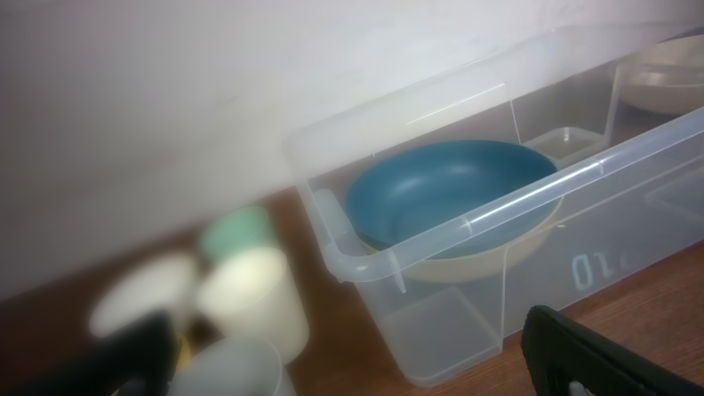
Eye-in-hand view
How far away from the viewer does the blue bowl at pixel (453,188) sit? ~42.1 cm.
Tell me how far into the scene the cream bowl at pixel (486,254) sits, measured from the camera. ~21.0 cm.
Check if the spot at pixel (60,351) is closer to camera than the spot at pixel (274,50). Yes.
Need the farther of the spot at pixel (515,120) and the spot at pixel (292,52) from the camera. The spot at pixel (292,52).
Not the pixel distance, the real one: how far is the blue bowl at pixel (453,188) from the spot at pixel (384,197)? ~8.2 cm.
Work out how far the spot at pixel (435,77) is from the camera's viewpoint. ~41.1 cm.
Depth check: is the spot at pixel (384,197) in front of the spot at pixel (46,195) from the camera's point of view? Yes.
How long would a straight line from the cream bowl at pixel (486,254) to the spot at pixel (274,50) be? ~46.0 cm.
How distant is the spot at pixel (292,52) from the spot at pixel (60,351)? ~49.2 cm.
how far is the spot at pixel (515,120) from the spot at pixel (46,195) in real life ~68.6 cm.
